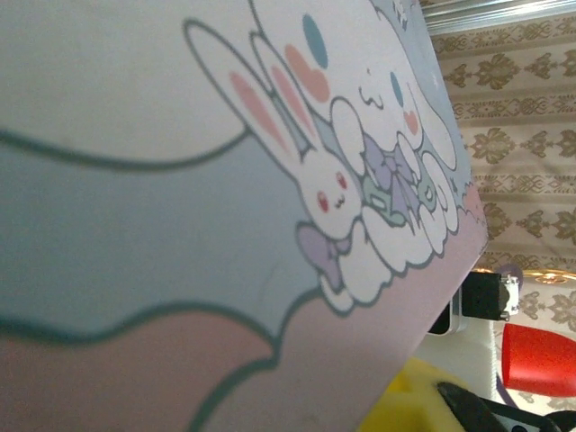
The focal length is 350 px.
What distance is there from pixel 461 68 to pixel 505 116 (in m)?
0.129

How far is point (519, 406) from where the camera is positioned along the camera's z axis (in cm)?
57.1

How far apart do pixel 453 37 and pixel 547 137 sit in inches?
10.53

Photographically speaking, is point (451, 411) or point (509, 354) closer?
point (451, 411)

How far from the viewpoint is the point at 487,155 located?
2.129ft

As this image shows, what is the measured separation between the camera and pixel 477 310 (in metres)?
0.173

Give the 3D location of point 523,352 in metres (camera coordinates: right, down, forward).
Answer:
(0.298, 0.174, 0.446)

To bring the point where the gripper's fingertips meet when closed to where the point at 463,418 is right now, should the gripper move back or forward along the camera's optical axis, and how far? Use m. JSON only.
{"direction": "back", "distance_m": 0.040}

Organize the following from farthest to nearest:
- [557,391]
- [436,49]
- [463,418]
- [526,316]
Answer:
1. [436,49]
2. [526,316]
3. [557,391]
4. [463,418]

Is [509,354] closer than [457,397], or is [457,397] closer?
[457,397]

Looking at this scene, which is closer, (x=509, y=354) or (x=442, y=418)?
(x=442, y=418)

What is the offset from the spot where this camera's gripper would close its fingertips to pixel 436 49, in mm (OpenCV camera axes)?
(294, -374, 615)

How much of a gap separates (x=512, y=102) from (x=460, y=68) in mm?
119

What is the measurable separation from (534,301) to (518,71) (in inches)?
16.29

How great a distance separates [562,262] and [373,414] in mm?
689

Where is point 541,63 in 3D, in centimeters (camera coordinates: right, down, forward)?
(44.9, -27.5, 62.2)

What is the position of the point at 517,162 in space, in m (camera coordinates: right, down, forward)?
(0.408, -0.098, 0.627)

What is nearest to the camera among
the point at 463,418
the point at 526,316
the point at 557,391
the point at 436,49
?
the point at 463,418

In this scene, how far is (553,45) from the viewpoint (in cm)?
61.6

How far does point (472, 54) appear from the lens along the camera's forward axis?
675mm

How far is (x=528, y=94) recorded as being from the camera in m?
0.627

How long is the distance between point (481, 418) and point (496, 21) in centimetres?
80.5

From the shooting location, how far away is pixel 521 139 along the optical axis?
627mm

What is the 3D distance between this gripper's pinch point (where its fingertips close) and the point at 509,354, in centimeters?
47.9

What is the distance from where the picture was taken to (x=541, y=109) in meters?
0.616

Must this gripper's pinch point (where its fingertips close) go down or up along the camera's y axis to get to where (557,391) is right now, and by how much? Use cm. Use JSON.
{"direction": "down", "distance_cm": 17.9}

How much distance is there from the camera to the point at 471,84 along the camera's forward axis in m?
0.672
